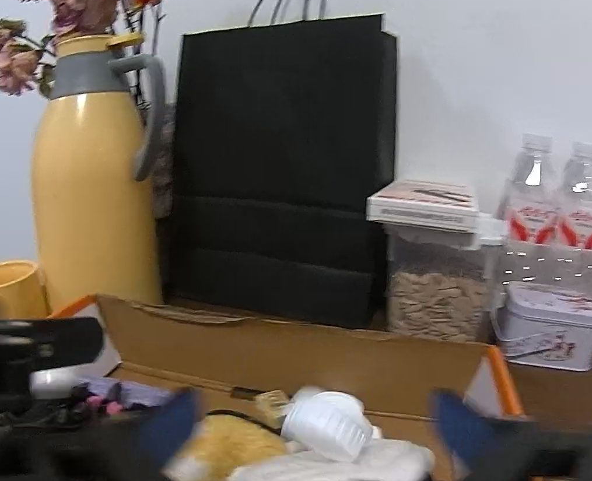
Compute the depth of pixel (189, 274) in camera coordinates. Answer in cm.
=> 52.8
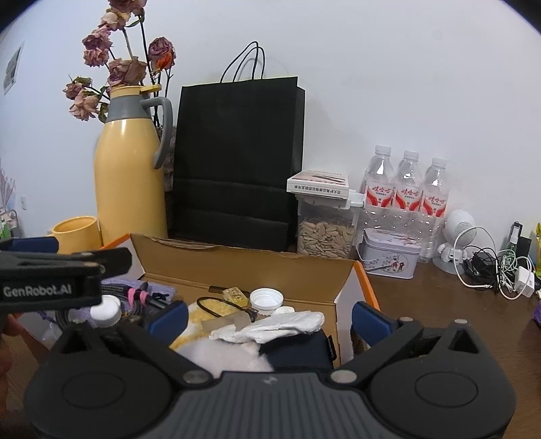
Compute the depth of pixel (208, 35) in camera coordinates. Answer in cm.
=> 44.9
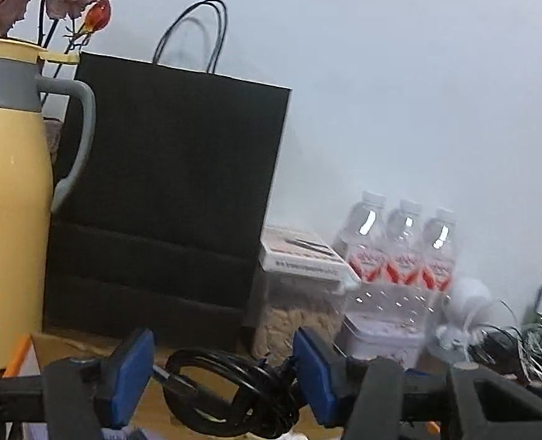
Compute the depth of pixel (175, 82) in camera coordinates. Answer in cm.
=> 50.7
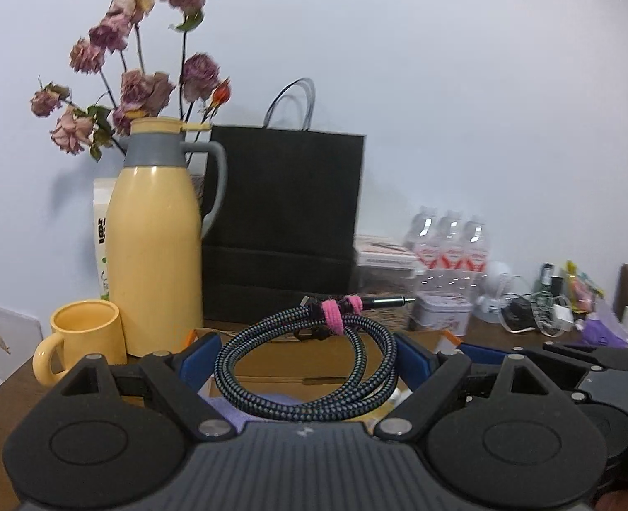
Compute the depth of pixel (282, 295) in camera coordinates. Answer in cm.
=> 50.8
